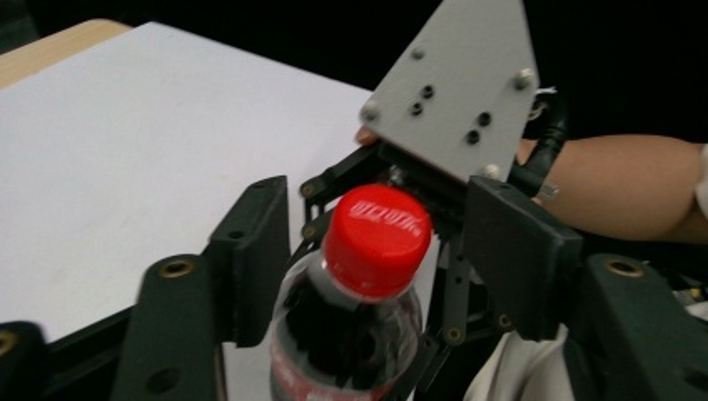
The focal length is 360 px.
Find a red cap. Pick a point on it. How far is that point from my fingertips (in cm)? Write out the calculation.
Where the fingertips would meet: pixel (385, 224), depth ≈ 11.4 cm
Red cap: pixel (378, 239), depth ≈ 10.0 cm
Forward = object depth − fingertip depth = 10.0 − 11.4 = -1.4 cm
Right of the fingertips ≈ -0.3 cm
Down from the fingertips ≈ 0.3 cm
Total distance = √(forward² + right² + down²) = √((-1.4)² + (-0.3)² + 0.3²) = 1.5 cm
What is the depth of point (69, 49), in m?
0.46
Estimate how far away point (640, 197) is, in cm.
31.3
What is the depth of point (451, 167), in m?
0.13
